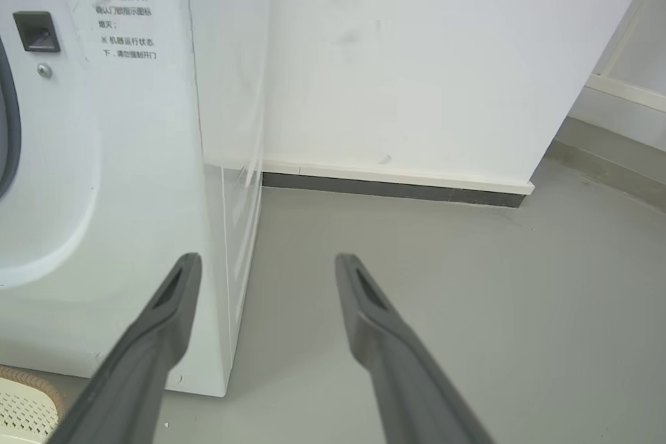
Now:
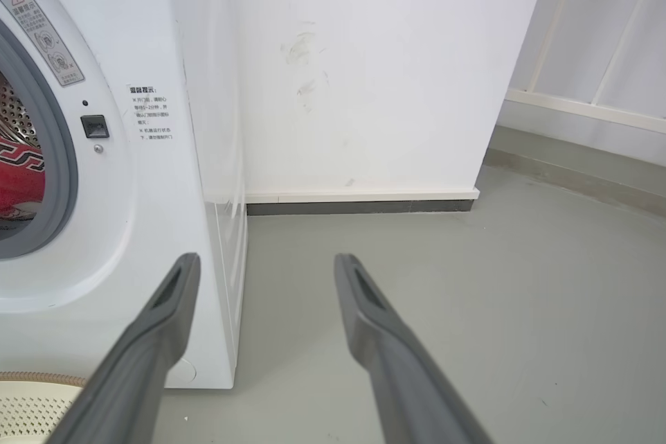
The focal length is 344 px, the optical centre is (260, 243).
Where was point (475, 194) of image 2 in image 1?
[529, 190]
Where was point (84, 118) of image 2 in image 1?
[18, 16]
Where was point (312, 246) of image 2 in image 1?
[333, 229]
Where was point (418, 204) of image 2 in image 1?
[461, 193]
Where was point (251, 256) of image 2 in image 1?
[262, 234]
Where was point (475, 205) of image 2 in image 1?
[525, 201]
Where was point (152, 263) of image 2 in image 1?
[126, 248]
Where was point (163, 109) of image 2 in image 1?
[141, 2]
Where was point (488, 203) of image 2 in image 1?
[540, 200]
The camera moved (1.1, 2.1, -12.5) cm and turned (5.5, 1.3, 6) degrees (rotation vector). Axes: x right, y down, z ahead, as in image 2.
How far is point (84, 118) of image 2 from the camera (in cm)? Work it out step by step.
Match in image 1: (18, 16)
Lens distortion: too large to triangulate
Depth by eye ~ 33.2 cm
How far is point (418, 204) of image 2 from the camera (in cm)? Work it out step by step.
Match in image 1: (461, 193)
Lens distortion: small
With the camera's turn undone = (461, 193) rotated by (-5.5, -1.3, -6) degrees = (444, 207)
Disparity in x = 444 - 418 = 26 px
Pixels from centre = 444 - 260 = 184 px
Depth = (focal length * move right - pixels from centre * move ahead) / disparity = (344 * 1.1 - 184 * (-12.5)) / 26 = (378.4 - (-2300)) / 26 = 2678.4 / 26 = 103.0 cm
